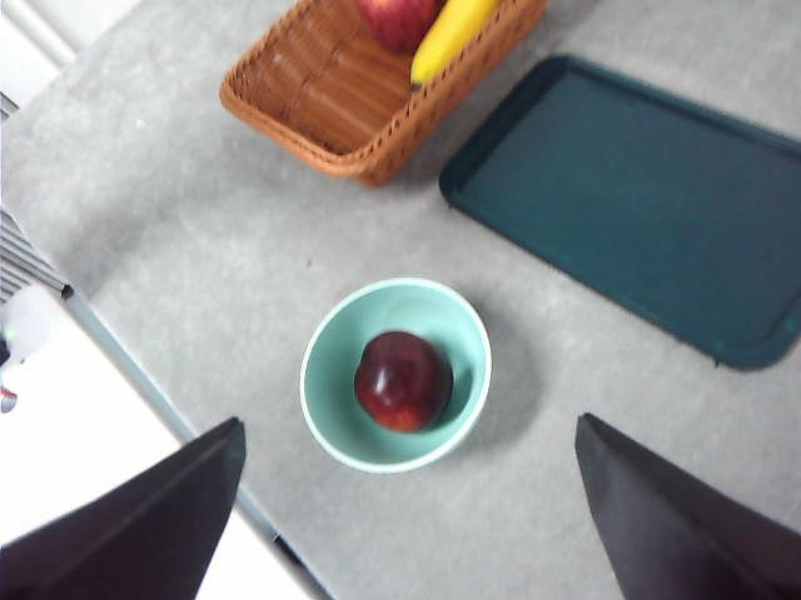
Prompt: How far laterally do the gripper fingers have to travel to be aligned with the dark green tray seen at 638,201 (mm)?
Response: Right 160 mm

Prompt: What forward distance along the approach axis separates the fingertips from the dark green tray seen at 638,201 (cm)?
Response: About 29.2 cm

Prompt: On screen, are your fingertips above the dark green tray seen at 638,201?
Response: No

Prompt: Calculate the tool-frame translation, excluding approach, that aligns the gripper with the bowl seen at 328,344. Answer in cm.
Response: Left 5.6 cm, then down 9.4 cm

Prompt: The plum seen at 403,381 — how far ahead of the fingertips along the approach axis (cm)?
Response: About 19.1 cm

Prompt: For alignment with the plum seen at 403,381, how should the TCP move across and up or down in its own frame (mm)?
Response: Left 5 mm, then down 96 mm

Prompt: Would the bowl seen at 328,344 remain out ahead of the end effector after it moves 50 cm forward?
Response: No

